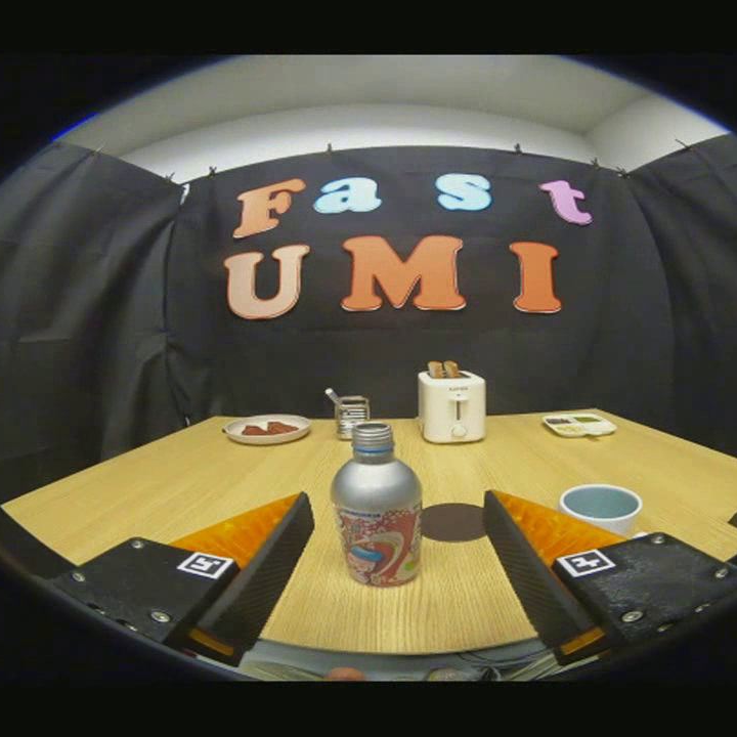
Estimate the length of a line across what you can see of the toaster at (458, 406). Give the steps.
Actual span: about 13.3 cm
Opposite edges: (418, 406), (485, 406)
Span in pixels = 485 - 418 = 67 px
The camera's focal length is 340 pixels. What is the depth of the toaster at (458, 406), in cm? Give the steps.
Distance = focal length * actual span / span in pixels = 340 * 13.3 / 67 = 67.5 cm
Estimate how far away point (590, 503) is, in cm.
24.5
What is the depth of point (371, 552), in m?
0.219
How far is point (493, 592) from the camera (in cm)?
21.0
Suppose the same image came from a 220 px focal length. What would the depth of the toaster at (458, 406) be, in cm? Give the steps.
Distance = focal length * actual span / span in pixels = 220 * 13.3 / 67 = 43.7 cm
